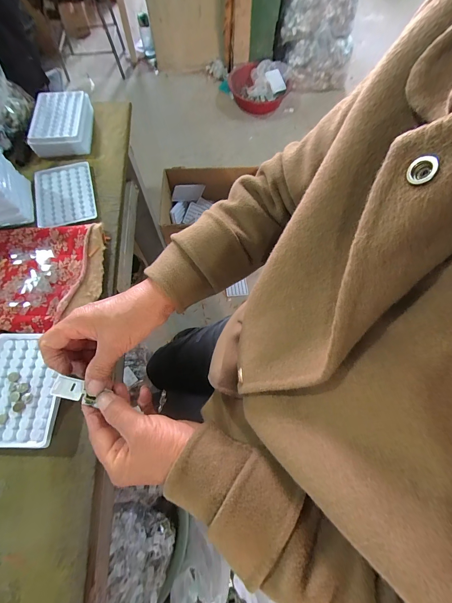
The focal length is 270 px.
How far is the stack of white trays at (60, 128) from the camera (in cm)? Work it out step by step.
Endpoints: (60, 91), (60, 157)
Actual size ~ 12.2 cm
Size in the image = 157 - 91 = 66 px
Depth = focal length * actual size / size in the image = 270 * 12.2 / 66 = 49.9 cm
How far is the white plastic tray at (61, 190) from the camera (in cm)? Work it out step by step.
Endpoints: (35, 199), (94, 190)
Actual size ~ 10.3 cm
Size in the image = sqrt((94 - 35)**2 + (199 - 190)**2) = 60 px
Depth = focal length * actual size / size in the image = 270 * 10.3 / 60 = 46.4 cm
